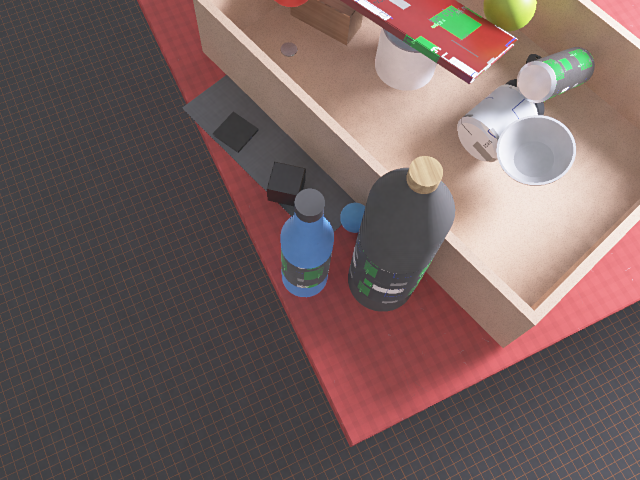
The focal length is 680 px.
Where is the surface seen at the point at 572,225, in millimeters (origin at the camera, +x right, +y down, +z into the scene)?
(345, -20, 921)

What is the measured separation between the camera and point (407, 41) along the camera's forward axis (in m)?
0.839

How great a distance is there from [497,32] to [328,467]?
950 mm

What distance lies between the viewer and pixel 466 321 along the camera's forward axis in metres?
0.869

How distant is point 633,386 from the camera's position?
1.525m

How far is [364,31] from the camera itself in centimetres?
102.3

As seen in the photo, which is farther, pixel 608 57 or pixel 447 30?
pixel 608 57

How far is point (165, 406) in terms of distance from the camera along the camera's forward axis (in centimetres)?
146.5

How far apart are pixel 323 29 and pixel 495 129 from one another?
30.8 centimetres

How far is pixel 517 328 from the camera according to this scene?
787 mm

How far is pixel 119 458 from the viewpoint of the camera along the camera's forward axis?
142.3cm

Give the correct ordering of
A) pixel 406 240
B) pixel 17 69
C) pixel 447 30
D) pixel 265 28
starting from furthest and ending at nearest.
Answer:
pixel 17 69, pixel 265 28, pixel 447 30, pixel 406 240

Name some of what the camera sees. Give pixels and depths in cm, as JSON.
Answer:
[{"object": "ball", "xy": [352, 217], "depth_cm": 87.2}, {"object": "jar", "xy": [494, 120], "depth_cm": 88.8}]

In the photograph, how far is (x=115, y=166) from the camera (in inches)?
65.63

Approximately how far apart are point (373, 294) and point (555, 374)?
2.915ft

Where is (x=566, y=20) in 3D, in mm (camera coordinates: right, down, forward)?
(348, -310, 953)

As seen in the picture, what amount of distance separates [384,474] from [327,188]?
773 mm

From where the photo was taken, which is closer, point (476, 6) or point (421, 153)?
point (421, 153)
